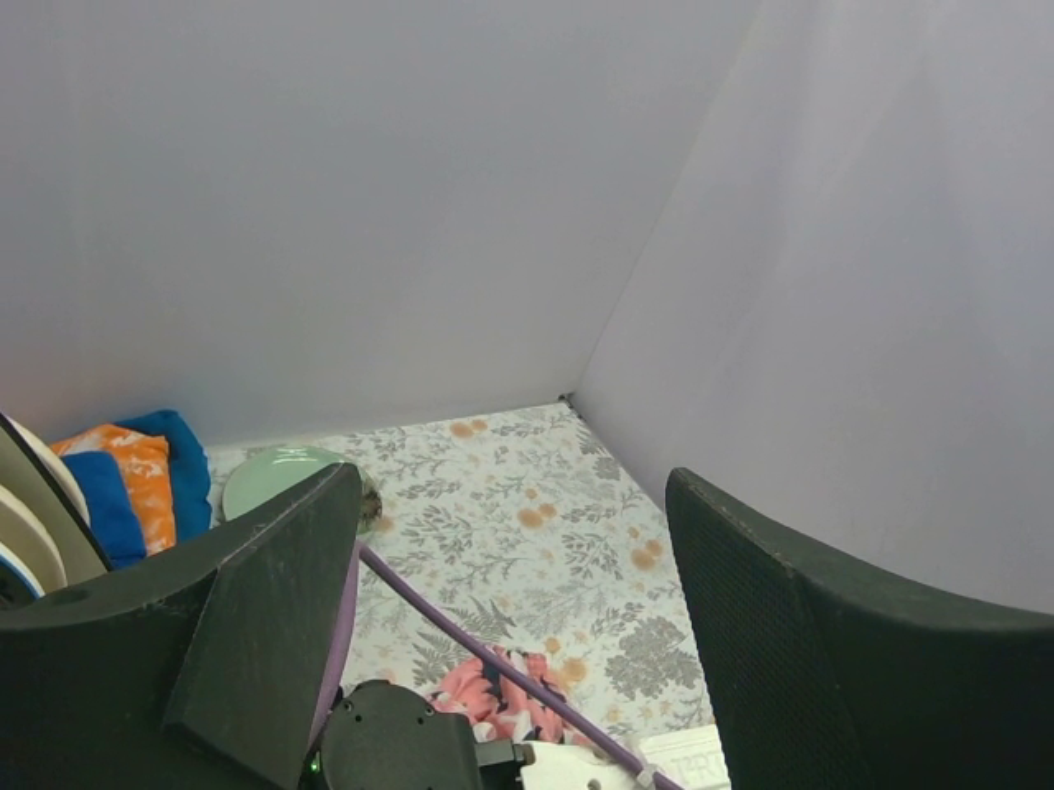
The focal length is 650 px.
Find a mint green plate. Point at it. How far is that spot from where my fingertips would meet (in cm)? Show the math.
Where the fingertips would meet: pixel (508, 479), depth ~ 14.9 cm
Mint green plate: pixel (275, 469), depth ~ 86.1 cm
Forward = object depth - fingertip depth = 86.1 - 14.9 = 71.2 cm
Right of the fingertips ~ -31.7 cm
Down from the fingertips ~ 7.4 cm
Total distance = sqrt(forward**2 + right**2 + down**2) = sqrt(71.2**2 + (-31.7)**2 + 7.4**2) = 78.3 cm
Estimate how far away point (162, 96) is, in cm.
60.7
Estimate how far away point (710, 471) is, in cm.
104.6
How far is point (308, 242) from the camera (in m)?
0.78
